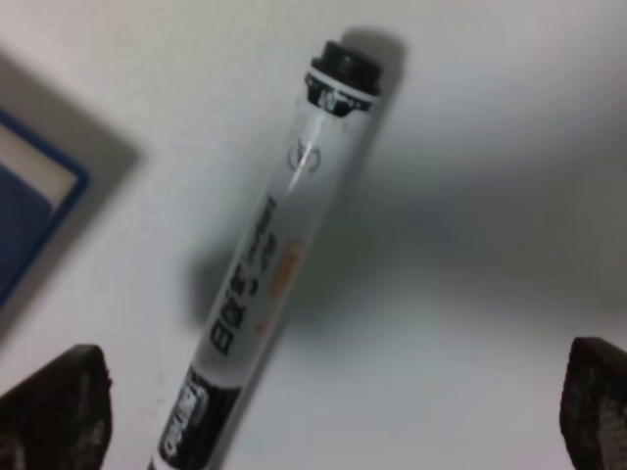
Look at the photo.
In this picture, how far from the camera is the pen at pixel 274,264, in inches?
The depth is 5.0 in.
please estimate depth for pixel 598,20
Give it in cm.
Close to 12.6 cm.
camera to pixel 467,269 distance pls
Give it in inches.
It's roughly 5.8 in from the lens.
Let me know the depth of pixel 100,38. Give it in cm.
Pixel 100,38 sits about 12.5 cm away.
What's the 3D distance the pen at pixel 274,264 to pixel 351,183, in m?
roughly 0.027 m
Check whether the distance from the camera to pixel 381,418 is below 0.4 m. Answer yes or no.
yes
